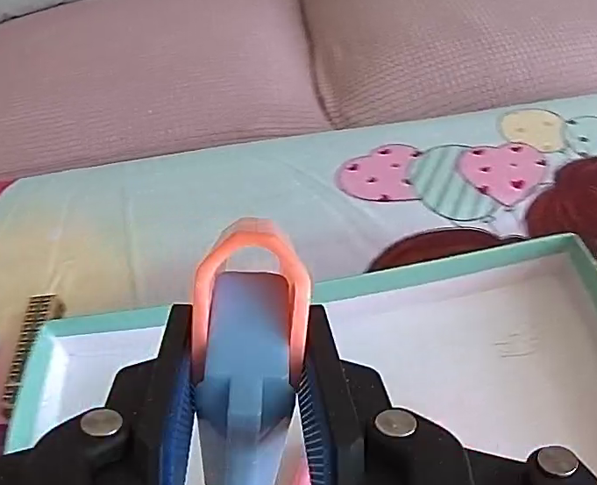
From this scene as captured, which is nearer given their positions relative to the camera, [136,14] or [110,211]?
[110,211]

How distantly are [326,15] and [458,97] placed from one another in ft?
0.82

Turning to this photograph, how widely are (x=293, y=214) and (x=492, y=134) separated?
0.16 metres

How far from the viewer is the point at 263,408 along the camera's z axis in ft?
0.32

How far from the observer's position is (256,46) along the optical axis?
55.9 centimetres

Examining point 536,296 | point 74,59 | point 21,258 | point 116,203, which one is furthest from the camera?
point 74,59

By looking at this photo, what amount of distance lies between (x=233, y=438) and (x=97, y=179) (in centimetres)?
34.8

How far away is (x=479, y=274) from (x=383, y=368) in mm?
71

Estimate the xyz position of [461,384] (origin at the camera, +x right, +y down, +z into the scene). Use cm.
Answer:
(8.0, 7.0, 24.8)

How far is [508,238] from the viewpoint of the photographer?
309 mm

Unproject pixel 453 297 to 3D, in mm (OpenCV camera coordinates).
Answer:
(83, 31, 281)

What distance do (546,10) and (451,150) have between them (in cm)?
28.5

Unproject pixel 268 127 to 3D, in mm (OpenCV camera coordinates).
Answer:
(-26, -101, 468)

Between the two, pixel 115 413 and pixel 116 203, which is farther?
pixel 116 203

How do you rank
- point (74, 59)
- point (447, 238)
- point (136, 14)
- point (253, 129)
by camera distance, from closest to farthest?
point (447, 238) → point (253, 129) → point (74, 59) → point (136, 14)

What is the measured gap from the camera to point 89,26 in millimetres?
642

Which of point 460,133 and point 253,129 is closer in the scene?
point 460,133

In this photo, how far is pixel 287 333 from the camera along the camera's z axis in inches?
4.05

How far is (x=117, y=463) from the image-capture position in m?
0.07

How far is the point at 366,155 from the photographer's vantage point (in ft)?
1.25

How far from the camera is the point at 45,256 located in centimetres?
34.5

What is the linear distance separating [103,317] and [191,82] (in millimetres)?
315

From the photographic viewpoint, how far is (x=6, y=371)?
11.11 inches
